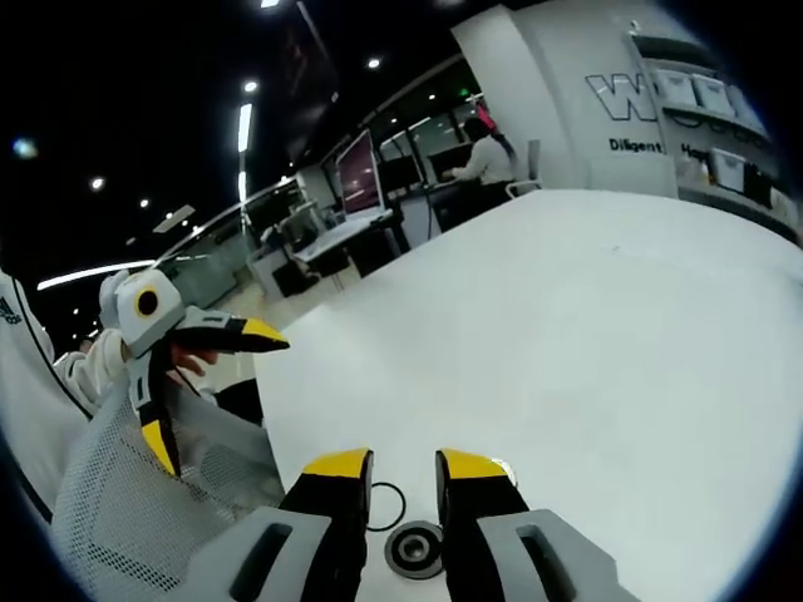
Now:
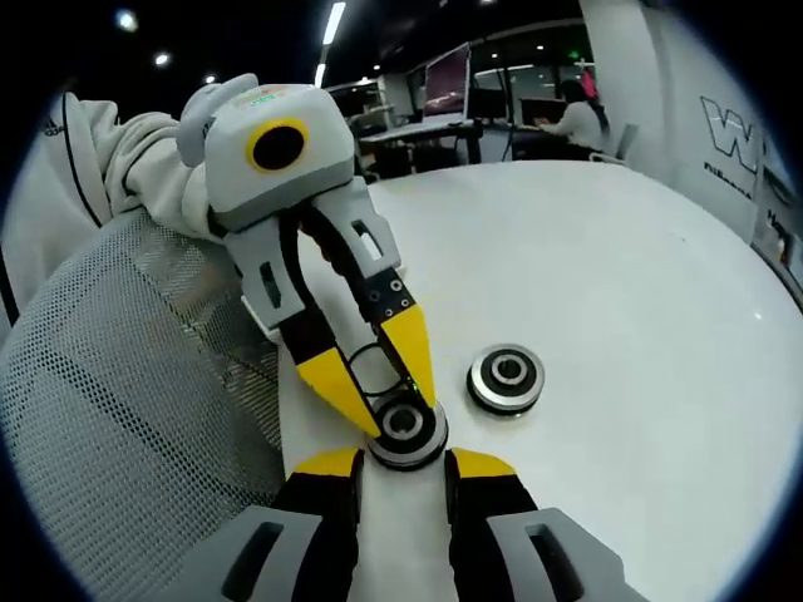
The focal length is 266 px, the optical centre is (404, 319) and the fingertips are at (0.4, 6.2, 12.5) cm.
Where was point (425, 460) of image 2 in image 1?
[435, 573]
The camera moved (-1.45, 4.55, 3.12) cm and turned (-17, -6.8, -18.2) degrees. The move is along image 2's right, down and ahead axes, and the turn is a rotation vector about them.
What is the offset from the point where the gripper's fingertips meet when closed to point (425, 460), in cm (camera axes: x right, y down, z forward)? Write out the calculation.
Match in image 1: (435, 573)
Lens distortion: too large to triangulate
Depth ≈ 11.1 cm
Right of the camera ≈ 0.9 cm
Down from the camera ≈ 6.6 cm
From the fingertips = (right, down, depth) - fingertips = (0.9, 6.6, 11.1) - (0.4, 6.2, 12.5) = (0.5, 0.4, -1.4) cm
Between the fingers? yes
